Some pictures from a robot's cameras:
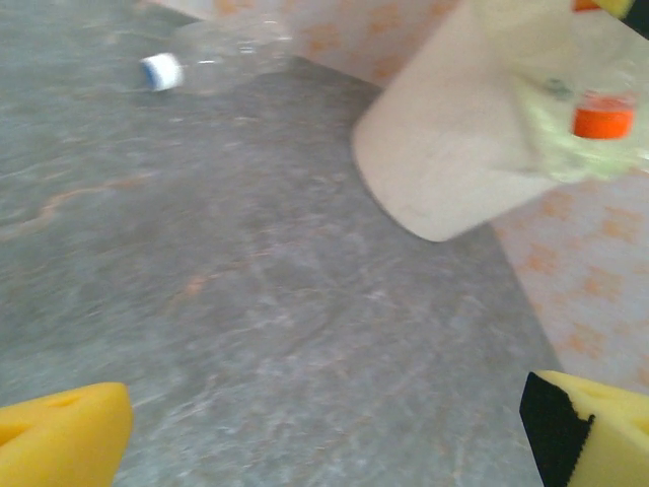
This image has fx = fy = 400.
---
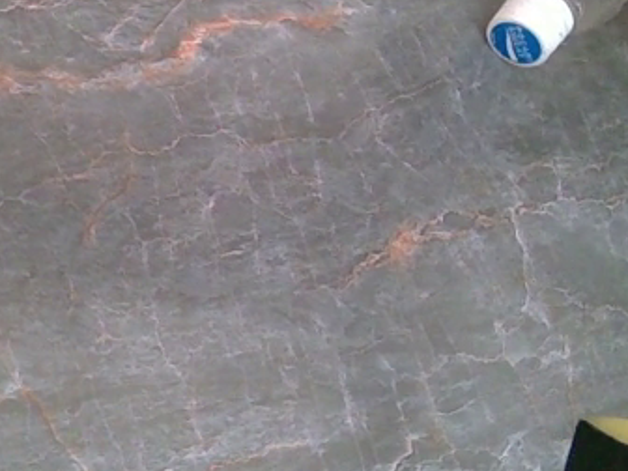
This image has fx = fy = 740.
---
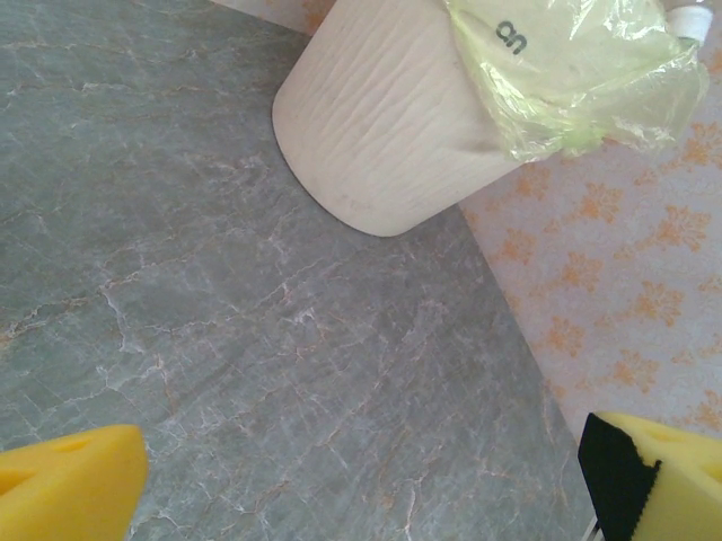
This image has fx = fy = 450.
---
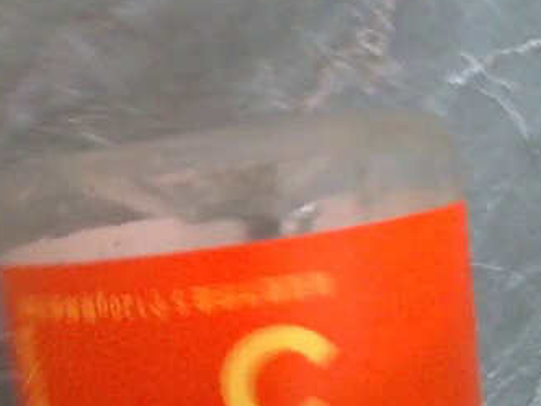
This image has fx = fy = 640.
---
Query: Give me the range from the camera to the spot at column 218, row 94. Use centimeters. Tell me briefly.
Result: Roughly 11.7 centimeters from the viewpoint.
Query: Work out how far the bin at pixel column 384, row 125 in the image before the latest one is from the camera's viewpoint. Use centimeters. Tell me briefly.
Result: That's 36.8 centimeters.
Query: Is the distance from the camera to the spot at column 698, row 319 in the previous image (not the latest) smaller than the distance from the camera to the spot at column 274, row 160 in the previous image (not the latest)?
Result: No
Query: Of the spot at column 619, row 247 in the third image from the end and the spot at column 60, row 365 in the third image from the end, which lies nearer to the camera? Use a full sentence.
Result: Pretty sure it's the spot at column 60, row 365 in the third image from the end.
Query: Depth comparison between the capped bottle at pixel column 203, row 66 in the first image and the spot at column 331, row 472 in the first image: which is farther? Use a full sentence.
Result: The capped bottle at pixel column 203, row 66 in the first image lies farther out.
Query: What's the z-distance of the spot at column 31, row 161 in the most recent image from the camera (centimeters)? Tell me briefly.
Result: I'd say 10.9 centimeters.
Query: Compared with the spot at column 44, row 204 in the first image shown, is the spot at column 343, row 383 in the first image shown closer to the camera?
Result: No
